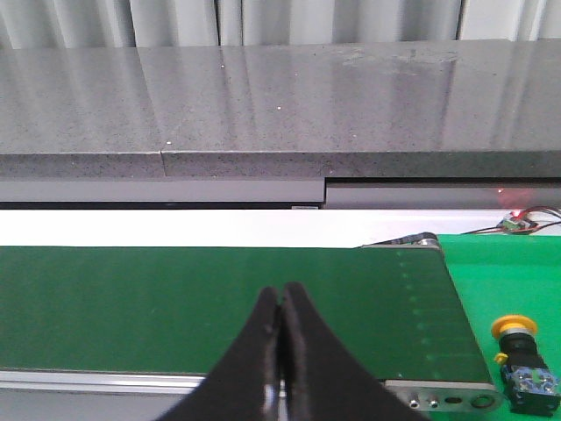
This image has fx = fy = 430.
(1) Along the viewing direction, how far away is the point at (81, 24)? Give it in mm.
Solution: About 1169 millimetres
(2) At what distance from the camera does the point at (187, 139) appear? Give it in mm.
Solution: About 609 millimetres
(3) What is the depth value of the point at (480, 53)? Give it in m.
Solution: About 0.936 metres
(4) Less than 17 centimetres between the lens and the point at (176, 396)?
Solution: No
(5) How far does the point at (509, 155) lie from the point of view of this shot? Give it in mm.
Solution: About 547 millimetres
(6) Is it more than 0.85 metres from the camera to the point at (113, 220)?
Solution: No
